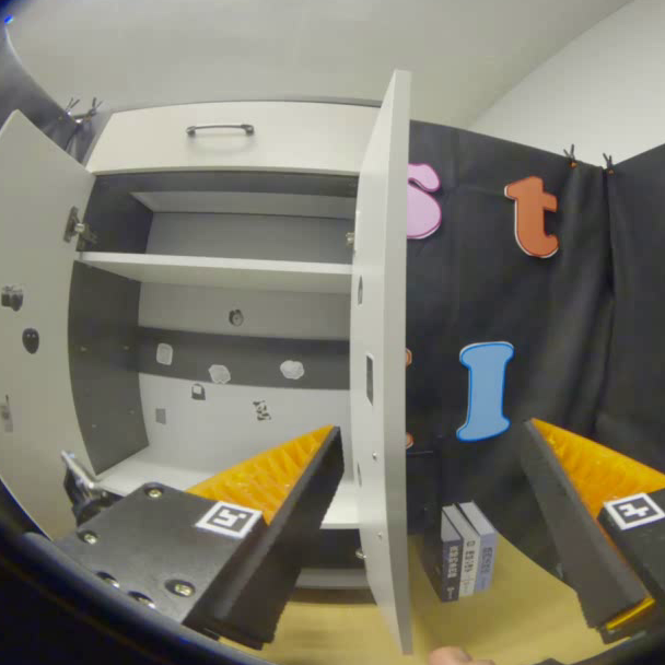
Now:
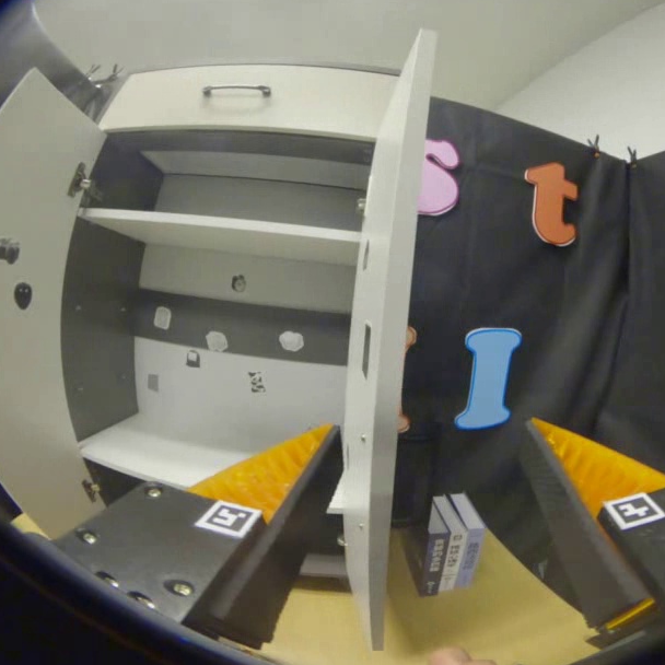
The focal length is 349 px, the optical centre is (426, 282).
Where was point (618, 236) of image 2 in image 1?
[600, 243]
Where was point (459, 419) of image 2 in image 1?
[461, 432]
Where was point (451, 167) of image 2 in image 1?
[432, 190]
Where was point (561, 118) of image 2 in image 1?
[536, 129]
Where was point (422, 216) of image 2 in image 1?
[410, 240]
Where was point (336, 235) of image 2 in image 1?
[328, 269]
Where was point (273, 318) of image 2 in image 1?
[273, 349]
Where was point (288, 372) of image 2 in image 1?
[292, 399]
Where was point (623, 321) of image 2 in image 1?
[613, 325]
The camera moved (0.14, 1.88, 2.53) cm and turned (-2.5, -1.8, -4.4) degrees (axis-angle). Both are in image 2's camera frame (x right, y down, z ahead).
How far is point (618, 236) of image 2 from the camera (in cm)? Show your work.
Same point in image 1: (600, 243)
Lens distortion: too large to triangulate
Depth by eye ~ 91.3 cm
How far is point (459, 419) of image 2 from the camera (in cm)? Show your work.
Same point in image 1: (461, 432)
Lens distortion: too large to triangulate
Depth by eye ~ 81.9 cm
